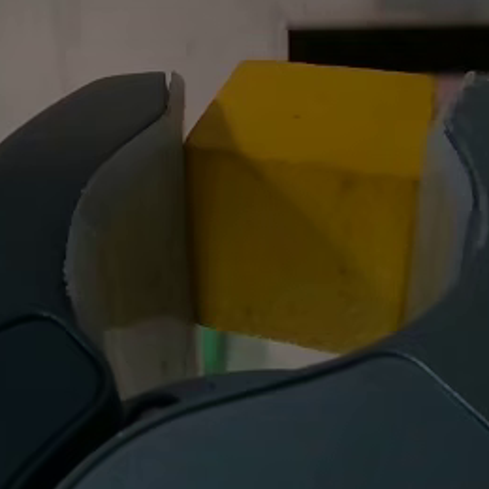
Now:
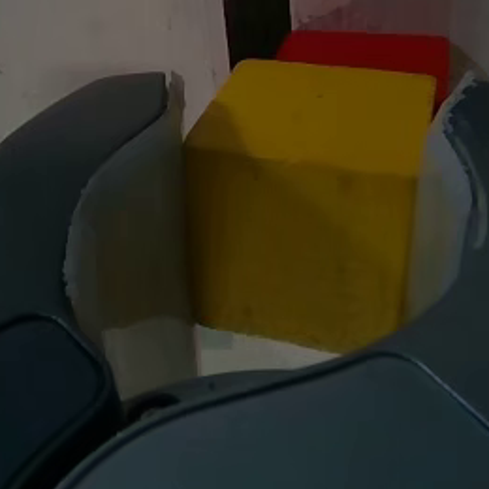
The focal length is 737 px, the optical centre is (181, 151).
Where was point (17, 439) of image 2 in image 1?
on the gripper
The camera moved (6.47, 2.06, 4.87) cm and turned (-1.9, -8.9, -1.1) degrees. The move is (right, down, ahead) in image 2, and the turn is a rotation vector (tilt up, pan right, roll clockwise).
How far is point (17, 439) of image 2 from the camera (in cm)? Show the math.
Same point in image 1: it moves with the camera, so can't triangulate
Estimated depth ≈ 6.4 cm
